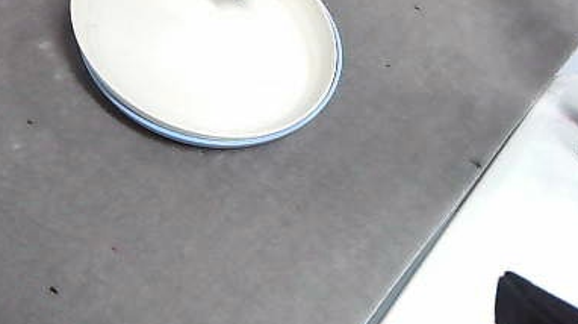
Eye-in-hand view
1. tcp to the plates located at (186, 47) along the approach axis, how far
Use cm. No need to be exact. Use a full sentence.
The approach depth from the fingertips to the plates located at (186, 47) is about 41 centimetres.
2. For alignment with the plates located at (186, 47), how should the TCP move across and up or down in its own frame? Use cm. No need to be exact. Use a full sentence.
It's 4 centimetres to the left and 5 centimetres down in the gripper's frame.
